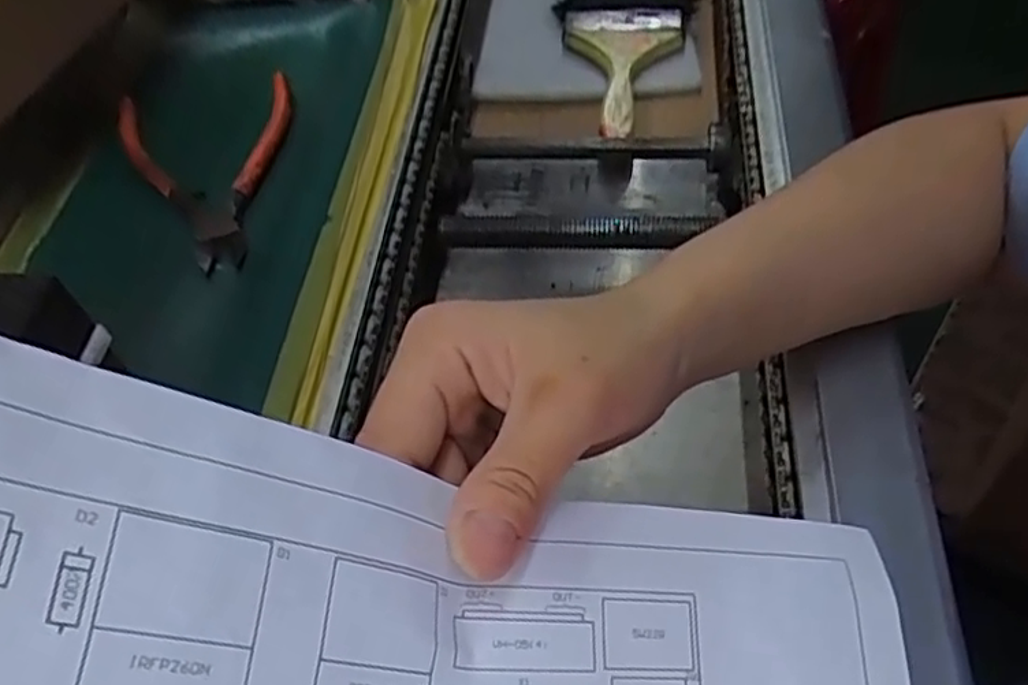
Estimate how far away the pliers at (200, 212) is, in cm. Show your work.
Edges: (282, 72), (207, 276)
Real size across the line of sight ≈ 11.3 cm
Size in the image = sqrt((282 - 207)^2 + (276 - 72)^2) = 217 px
Focal length ≈ 820 px
Depth = focal length * real size / size in the image = 820 * 11.3 / 217 = 42.7 cm
